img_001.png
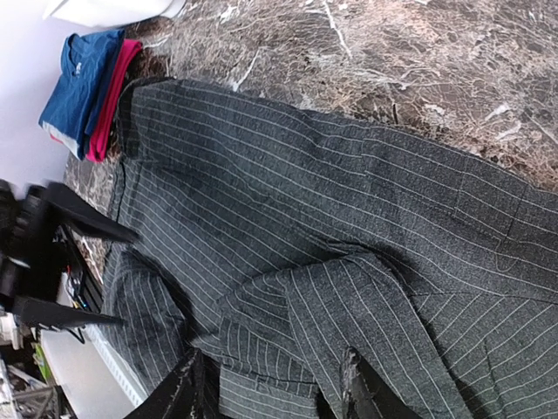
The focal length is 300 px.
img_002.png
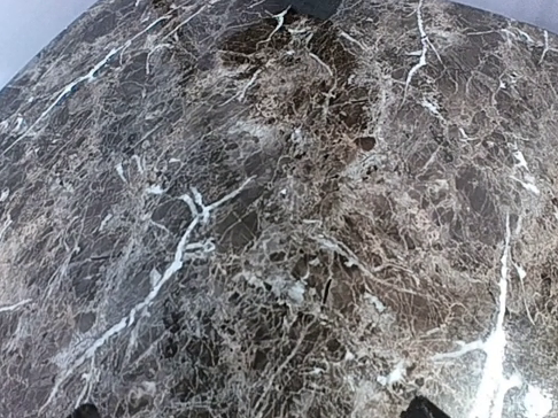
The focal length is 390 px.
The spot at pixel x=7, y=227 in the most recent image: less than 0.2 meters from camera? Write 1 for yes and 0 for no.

0

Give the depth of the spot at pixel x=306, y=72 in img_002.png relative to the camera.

0.359 meters

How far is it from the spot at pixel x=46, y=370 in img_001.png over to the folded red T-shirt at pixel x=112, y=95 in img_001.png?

3.245 meters

